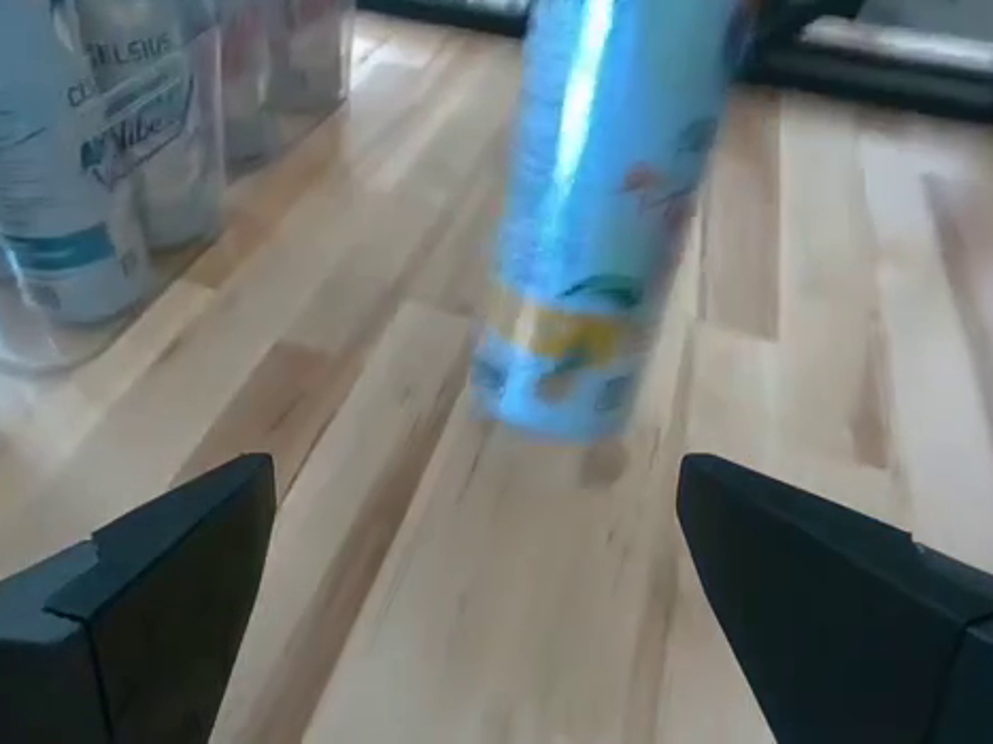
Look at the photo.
left or right to line up w/ the can at pixel (634, 39)?
Options: left | right

right

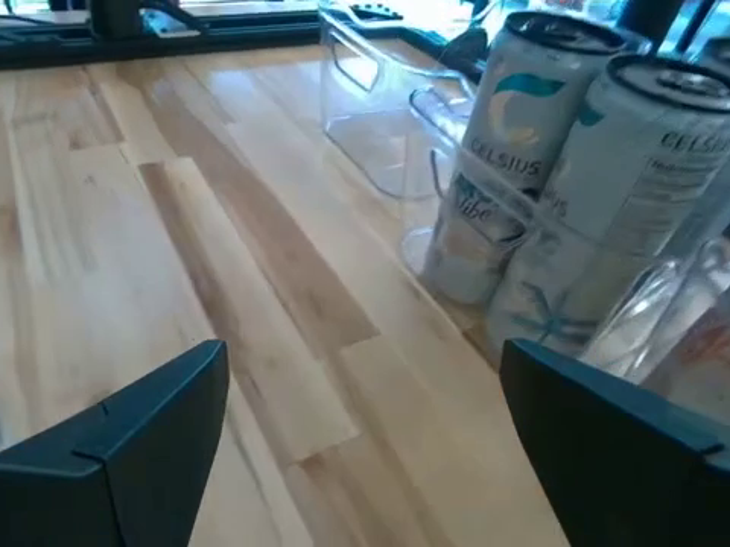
left or right to line up w/ the soda can at pixel (727, 373)?
Options: left | right

right

